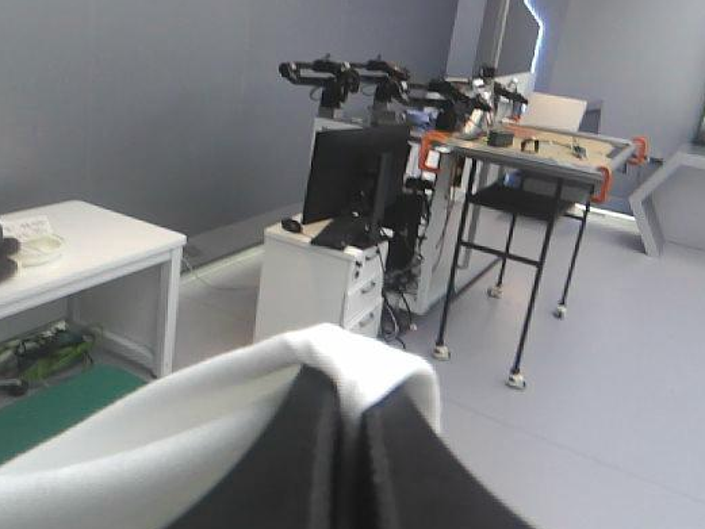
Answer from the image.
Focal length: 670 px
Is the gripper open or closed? The gripper is closed.
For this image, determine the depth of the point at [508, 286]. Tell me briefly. 12.8 ft from the camera.
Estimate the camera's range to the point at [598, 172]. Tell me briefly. That's 8.7 ft.
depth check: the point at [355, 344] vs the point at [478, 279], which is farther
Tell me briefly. The point at [478, 279] sits farther back.
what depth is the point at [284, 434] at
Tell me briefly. The camera is 0.3 ft from the point at [284, 434].
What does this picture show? A gripper holds up a piece of white fabric in a room with a white table, a monitor on a small cabinet, robot arms and a wheeled stand in the background.
